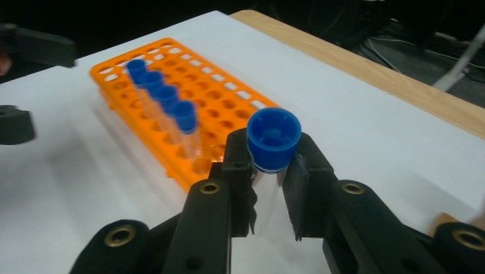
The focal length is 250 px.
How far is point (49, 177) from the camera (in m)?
0.261
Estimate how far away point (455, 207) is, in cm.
23.4
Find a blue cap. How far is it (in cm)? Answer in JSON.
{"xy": [273, 139], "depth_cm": 8.9}
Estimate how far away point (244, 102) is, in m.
0.264
